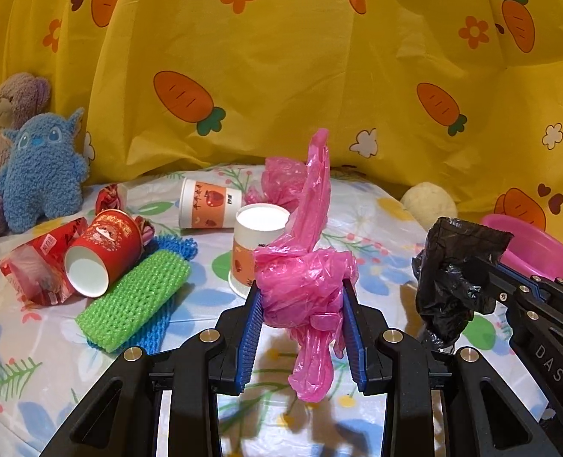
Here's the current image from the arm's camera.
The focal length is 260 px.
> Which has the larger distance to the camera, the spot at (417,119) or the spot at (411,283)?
the spot at (417,119)
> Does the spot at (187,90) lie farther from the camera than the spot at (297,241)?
yes
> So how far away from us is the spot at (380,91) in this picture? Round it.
about 0.43 metres
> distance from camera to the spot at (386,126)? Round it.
about 0.47 metres
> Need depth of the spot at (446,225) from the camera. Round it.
about 0.14 metres
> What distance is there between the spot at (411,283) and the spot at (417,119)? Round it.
about 0.42 metres
